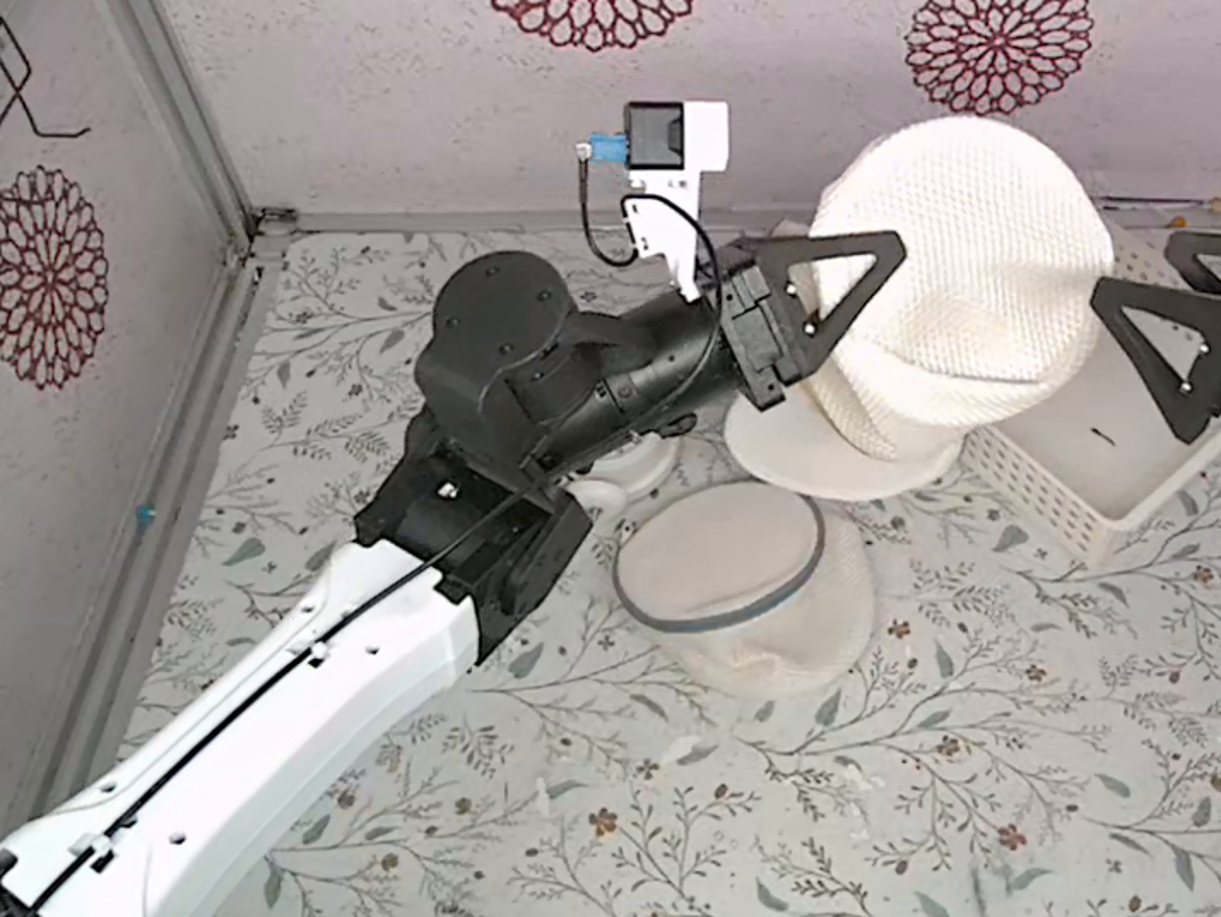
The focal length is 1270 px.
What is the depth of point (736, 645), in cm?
89.5
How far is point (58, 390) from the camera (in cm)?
99.6
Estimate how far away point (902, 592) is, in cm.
98.3
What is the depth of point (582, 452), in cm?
58.3
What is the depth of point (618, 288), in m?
1.186
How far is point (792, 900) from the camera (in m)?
0.842
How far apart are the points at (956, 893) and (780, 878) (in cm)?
11.7
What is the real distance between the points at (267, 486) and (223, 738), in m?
0.628
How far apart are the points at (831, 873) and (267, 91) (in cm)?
82.4
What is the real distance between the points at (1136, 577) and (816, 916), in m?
0.357
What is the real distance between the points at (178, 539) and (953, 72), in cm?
78.1
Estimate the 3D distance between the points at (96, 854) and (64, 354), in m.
0.685
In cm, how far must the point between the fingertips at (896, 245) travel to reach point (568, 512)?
20.4
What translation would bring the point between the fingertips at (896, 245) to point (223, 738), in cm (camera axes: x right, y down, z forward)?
-25.9, 19.0, -16.2
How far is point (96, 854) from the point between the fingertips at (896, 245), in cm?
41.0
